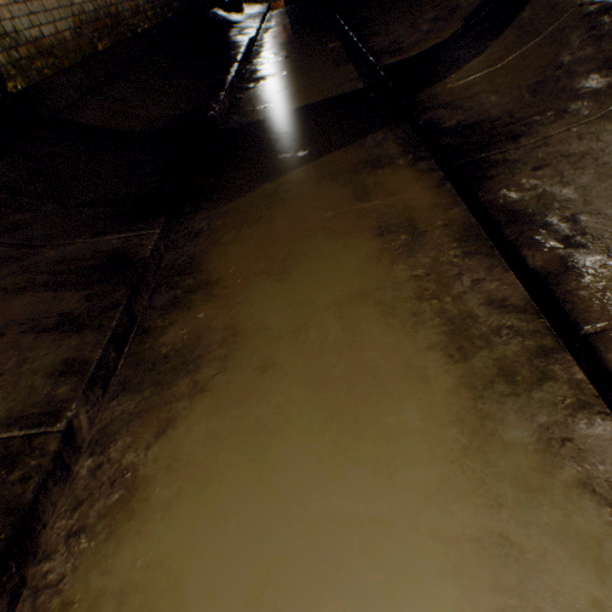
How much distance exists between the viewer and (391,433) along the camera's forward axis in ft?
3.72

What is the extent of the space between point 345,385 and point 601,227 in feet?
3.61

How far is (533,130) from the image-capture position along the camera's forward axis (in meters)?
2.02

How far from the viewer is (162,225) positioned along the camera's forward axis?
2.31 meters

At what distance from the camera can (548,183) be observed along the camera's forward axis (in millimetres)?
1655

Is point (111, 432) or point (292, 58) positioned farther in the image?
point (292, 58)

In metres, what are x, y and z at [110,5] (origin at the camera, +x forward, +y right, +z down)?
(5.48, -2.60, -4.03)

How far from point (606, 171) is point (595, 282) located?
2.31ft

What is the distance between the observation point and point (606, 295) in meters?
1.15

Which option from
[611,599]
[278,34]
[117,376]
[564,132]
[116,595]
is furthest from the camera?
[278,34]

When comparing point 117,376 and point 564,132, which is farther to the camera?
point 564,132

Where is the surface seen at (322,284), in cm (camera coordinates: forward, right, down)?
(174, 8, -9)

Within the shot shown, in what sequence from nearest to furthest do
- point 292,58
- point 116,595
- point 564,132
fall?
1. point 116,595
2. point 564,132
3. point 292,58

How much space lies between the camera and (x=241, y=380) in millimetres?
1435

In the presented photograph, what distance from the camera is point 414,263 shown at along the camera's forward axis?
1.70m

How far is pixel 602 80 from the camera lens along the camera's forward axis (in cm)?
201

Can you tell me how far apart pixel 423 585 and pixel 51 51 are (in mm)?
5281

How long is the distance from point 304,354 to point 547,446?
2.69ft

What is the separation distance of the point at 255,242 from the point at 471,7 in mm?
3730

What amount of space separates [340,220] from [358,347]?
93cm

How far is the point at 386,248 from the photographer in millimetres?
1825

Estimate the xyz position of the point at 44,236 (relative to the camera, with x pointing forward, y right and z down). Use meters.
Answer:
(2.37, -1.52, -0.40)

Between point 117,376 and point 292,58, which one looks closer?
point 117,376
